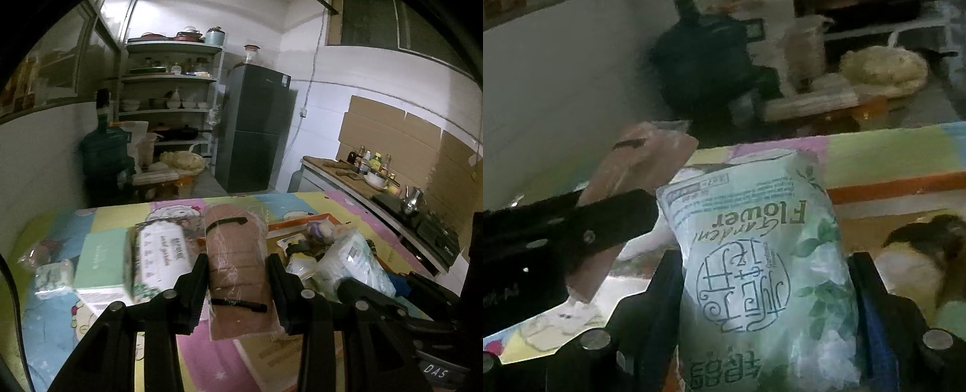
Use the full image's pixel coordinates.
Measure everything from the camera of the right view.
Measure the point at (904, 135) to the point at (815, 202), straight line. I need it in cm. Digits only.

34.2

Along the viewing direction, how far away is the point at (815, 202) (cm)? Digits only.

11.8

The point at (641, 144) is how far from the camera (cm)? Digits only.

19.3

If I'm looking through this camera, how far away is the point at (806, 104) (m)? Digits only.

1.019

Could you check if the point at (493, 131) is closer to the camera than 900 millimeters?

yes

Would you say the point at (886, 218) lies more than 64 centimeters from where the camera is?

no

